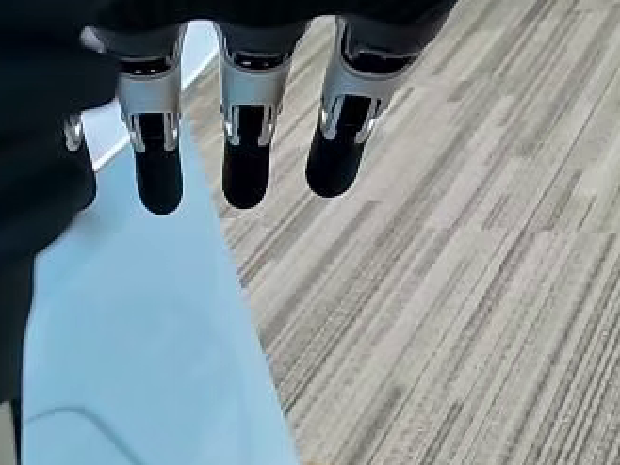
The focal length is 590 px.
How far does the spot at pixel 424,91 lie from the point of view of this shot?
~1371 millimeters
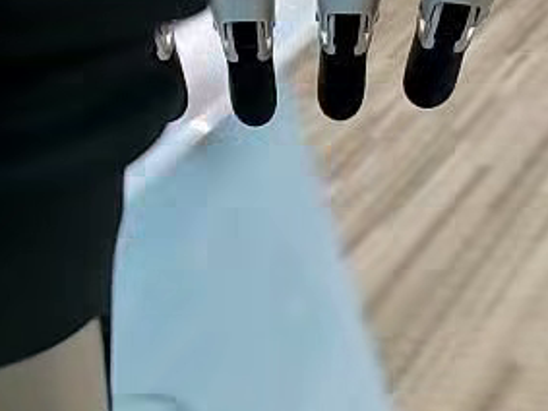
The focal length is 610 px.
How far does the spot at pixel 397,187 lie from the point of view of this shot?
~1086 millimeters
